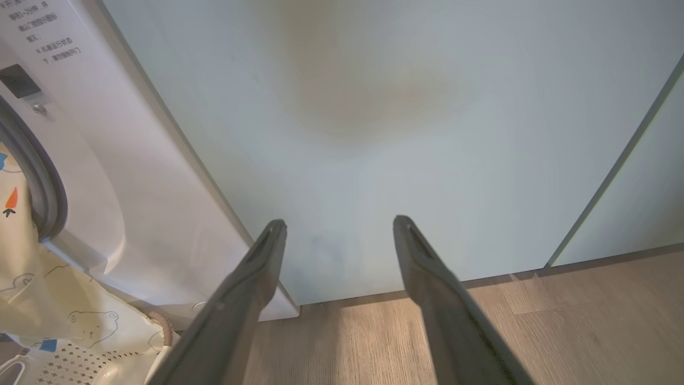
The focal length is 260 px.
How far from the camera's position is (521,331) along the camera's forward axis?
43.9cm

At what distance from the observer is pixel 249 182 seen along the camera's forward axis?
0.24 m

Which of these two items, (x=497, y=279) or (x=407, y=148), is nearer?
(x=407, y=148)

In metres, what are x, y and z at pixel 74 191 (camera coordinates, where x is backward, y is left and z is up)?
(-0.255, 0.277, 0.001)

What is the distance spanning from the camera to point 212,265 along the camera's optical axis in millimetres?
333

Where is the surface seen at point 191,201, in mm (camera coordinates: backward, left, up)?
(-253, 148, -9)

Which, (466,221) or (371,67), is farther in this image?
(466,221)

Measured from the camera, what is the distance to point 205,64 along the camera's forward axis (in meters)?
0.17

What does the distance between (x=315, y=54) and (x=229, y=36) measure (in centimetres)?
5.4

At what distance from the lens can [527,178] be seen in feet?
0.90

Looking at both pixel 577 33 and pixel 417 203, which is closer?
pixel 577 33

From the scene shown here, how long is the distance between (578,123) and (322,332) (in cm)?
48.1

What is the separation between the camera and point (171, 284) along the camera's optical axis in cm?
35.8

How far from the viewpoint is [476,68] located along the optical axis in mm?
186

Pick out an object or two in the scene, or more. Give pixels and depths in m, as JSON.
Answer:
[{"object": "cabinet door", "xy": [374, 117], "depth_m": 0.205}]

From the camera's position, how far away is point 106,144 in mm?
200

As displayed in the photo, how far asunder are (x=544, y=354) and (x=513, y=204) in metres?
0.30

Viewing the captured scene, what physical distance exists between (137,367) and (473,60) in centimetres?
66.2
